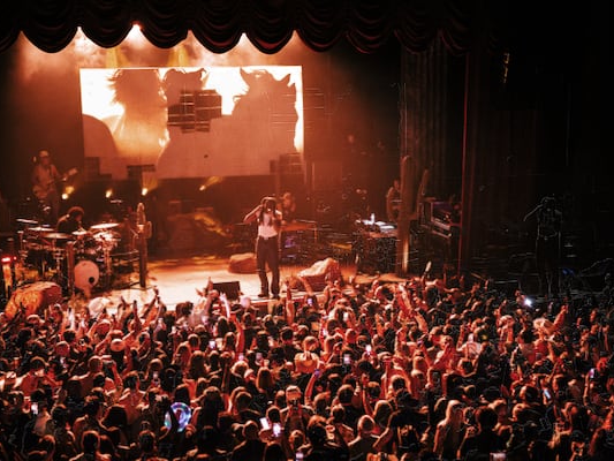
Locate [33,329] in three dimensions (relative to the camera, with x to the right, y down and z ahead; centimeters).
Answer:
(-340, 123, 969)

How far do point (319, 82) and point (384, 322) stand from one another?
1059cm

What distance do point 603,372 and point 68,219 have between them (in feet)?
36.8

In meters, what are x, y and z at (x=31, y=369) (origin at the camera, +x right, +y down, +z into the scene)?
(-2.85, 1.44, 8.04)

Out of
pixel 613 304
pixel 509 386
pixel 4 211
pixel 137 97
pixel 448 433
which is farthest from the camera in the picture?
pixel 137 97

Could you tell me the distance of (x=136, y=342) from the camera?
934cm

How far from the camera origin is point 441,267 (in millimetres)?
15280

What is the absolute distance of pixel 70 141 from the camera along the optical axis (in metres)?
18.5

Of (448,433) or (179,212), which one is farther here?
(179,212)

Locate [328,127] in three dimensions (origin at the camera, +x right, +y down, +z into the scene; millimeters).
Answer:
(557, -2622, 19833)

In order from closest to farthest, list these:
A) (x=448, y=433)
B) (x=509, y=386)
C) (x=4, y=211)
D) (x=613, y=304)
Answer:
(x=448, y=433) < (x=509, y=386) < (x=613, y=304) < (x=4, y=211)

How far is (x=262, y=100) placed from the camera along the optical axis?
759 inches

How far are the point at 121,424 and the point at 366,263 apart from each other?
379 inches

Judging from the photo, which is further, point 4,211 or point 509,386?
point 4,211

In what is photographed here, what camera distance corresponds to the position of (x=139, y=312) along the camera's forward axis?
1240 cm

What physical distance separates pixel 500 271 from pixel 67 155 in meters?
10.4

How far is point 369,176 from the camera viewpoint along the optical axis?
20295mm

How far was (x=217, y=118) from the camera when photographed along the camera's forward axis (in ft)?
63.0

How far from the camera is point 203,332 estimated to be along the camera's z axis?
9.12m

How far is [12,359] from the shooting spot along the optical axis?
29.0 feet

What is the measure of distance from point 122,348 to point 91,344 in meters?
1.07

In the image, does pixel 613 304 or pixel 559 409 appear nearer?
pixel 559 409

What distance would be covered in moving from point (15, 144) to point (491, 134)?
427 inches
